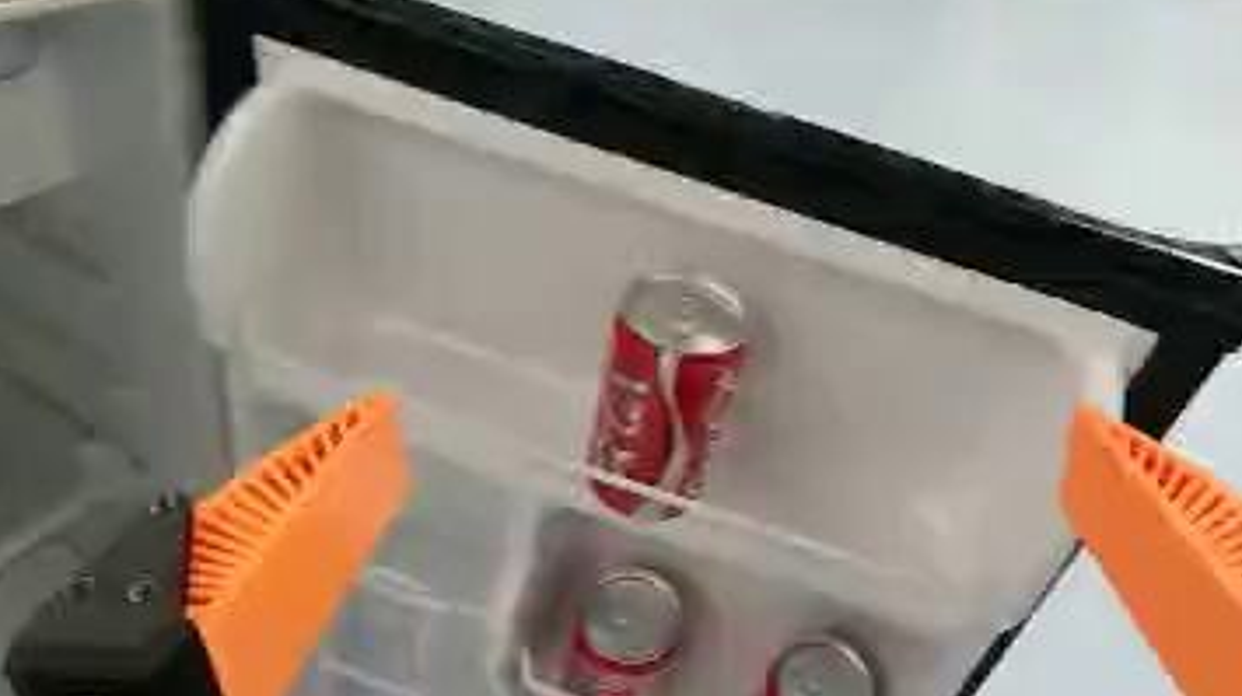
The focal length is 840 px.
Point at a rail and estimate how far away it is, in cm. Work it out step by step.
Position in the image: (799, 561)
Endpoints: (247, 347), (975, 617)
Apparent span = sqrt((975 - 247)^2 + (617 - 347)^2) = 776 px
True span ≈ 34.1 cm
Depth = focal length * true span / apparent span = 840 * 34.1 / 776 = 36.9 cm
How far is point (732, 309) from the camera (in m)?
0.352
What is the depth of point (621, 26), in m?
2.650
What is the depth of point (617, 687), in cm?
43.0
